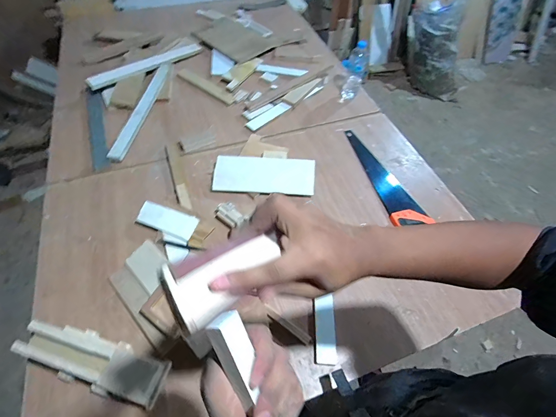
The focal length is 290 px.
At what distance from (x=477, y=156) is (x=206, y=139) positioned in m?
1.94

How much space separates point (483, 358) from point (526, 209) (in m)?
1.04

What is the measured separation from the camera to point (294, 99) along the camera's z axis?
1132 mm

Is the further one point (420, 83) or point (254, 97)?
point (420, 83)

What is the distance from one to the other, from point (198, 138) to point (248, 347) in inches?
34.79

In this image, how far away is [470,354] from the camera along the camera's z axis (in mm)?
1372

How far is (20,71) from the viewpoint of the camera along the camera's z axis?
203.8cm

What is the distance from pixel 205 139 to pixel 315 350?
73.1 cm

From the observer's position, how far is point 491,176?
1942 mm

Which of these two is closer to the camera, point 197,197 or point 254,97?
point 197,197

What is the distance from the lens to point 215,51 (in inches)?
52.09

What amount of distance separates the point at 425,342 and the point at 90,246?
0.90 metres

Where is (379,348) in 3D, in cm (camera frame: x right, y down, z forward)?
(23.2, 32.2, 66.5)

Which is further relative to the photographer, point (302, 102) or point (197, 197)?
point (302, 102)

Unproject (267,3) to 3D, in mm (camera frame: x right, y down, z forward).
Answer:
(-68, -1301, 1835)

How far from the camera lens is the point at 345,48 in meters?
2.52

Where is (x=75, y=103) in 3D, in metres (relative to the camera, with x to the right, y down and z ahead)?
(-0.795, -0.415, 1.139)

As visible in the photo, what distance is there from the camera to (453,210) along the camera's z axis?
2.896 feet

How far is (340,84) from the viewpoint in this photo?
1292 millimetres

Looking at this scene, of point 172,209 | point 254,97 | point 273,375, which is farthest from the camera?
point 254,97

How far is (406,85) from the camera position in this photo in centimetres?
244.9

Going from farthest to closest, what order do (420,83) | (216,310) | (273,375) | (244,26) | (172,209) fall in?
(420,83) > (244,26) > (172,209) > (273,375) > (216,310)

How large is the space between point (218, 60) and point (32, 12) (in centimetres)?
165.2
